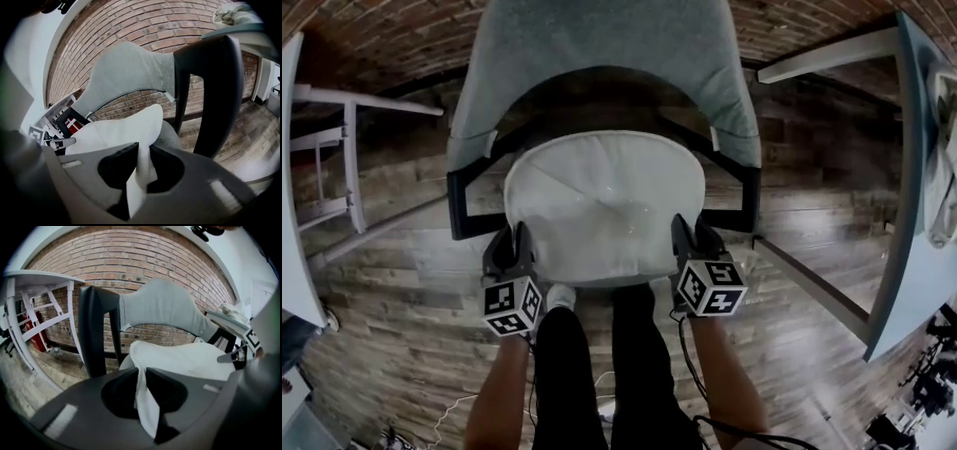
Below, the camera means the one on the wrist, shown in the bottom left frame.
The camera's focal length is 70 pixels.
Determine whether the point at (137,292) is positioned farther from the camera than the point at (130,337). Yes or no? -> No.
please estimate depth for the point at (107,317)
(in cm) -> 49.7
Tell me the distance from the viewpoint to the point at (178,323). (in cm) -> 36.2
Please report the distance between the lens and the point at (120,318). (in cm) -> 18.3
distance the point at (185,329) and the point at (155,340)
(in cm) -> 34.5
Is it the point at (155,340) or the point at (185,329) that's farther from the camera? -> point at (155,340)
